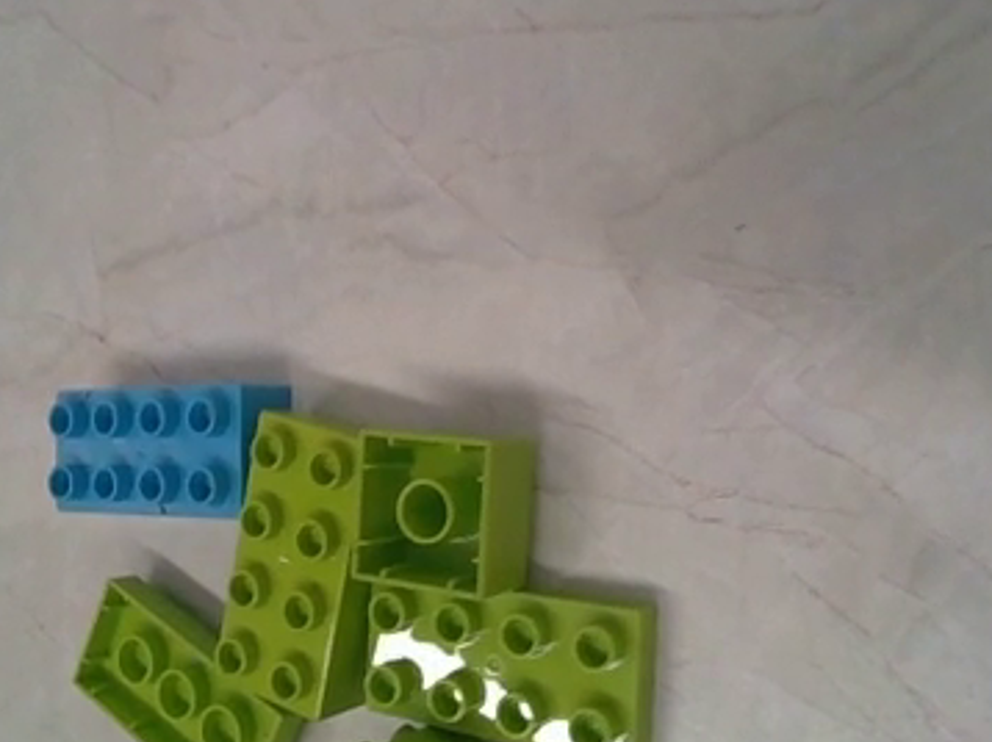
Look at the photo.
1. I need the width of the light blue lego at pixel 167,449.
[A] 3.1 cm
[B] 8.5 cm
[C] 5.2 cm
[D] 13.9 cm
[A]
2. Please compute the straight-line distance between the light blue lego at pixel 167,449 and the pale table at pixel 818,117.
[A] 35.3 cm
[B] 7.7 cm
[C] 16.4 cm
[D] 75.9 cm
[C]
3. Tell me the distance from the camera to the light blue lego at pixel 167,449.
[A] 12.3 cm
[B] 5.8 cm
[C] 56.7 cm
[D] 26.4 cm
[D]
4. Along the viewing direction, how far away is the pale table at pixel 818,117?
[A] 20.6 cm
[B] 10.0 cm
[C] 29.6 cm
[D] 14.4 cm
[A]
